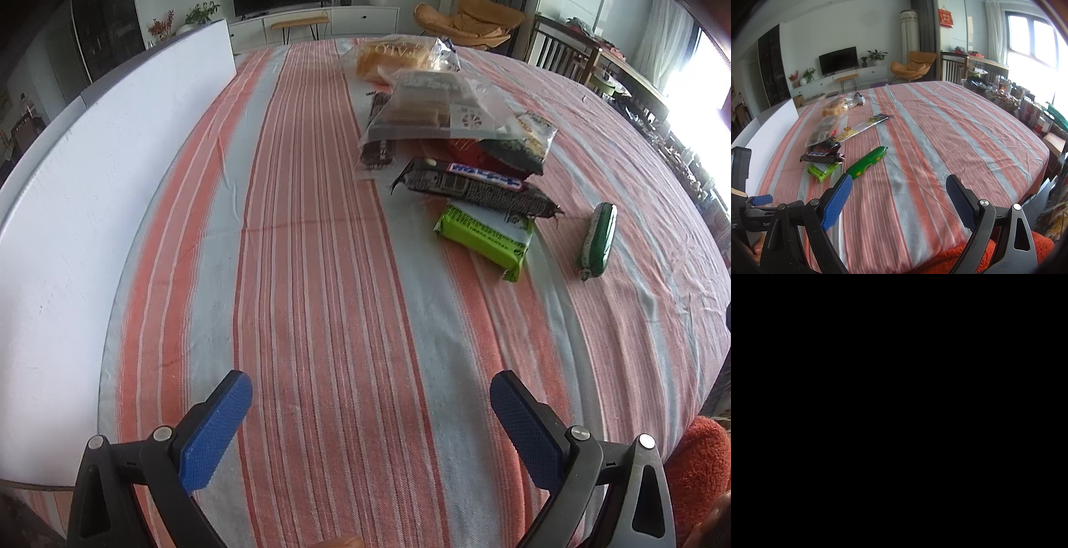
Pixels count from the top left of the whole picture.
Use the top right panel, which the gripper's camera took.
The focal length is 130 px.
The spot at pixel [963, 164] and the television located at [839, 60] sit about 3.01 m from each other.
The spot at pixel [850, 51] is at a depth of 2.18 m.
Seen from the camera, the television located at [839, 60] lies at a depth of 2.22 m.
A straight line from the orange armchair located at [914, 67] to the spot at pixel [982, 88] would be 1.58 m long.
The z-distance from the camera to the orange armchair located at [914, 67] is 1.97 m.
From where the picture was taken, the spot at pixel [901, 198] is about 0.19 m away.
